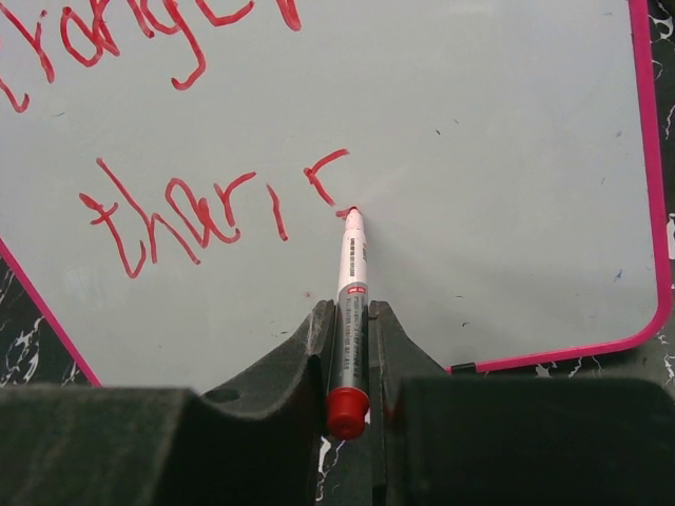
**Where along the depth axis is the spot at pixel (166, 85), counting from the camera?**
0.221 metres.

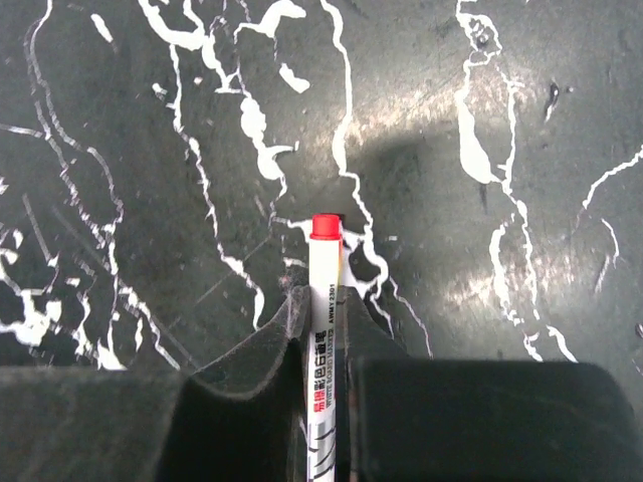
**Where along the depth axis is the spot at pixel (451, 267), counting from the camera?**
0.149 metres.

